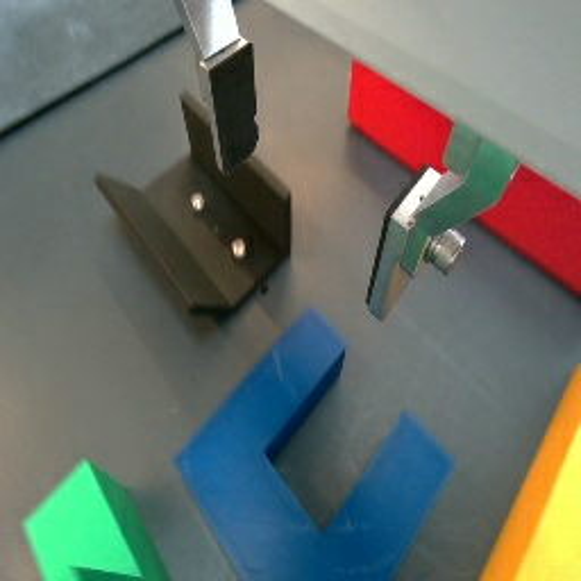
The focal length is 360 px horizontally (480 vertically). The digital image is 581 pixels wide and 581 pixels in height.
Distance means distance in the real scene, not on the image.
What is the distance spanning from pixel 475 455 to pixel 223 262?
18.7 centimetres

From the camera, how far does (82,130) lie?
13.34 inches

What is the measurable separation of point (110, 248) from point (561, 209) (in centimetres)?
32.0

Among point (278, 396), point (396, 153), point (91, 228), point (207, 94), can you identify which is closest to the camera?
point (207, 94)

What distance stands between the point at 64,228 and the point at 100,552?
0.688ft

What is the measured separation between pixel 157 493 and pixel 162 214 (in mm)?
156

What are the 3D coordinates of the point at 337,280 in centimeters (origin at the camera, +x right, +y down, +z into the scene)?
(3.9, -0.5, 25.8)

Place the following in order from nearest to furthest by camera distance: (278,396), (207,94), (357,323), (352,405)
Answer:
(207,94), (278,396), (352,405), (357,323)

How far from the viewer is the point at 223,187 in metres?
0.29

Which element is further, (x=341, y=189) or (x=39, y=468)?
(x=341, y=189)

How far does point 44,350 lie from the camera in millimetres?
239

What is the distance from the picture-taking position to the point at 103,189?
252mm

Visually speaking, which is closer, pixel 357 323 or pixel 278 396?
pixel 278 396

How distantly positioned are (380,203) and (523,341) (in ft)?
0.41

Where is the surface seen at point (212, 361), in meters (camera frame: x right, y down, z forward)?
(-0.047, 0.036, 0.233)

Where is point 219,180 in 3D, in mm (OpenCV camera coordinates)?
(-53, -67, 287)

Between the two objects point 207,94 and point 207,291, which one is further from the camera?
point 207,291

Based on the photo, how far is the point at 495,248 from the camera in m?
0.27

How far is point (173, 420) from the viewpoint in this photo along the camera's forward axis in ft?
0.71

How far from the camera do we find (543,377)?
0.733ft

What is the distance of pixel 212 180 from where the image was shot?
0.29 m

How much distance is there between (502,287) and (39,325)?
33.1 centimetres

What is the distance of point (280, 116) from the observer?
1.118 ft
